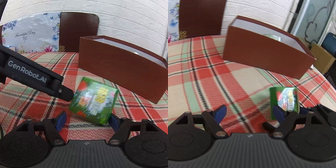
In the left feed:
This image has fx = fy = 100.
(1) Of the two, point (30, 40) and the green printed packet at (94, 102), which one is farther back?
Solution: Point (30, 40) is further.
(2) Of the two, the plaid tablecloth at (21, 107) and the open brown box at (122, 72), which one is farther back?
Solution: The open brown box is further.
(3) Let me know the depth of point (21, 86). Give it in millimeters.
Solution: About 217 mm from the camera.
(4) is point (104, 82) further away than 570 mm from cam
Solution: no
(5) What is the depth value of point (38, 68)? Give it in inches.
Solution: Close to 2.7 in.
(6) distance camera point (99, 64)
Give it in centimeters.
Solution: It's 27.4 cm away.
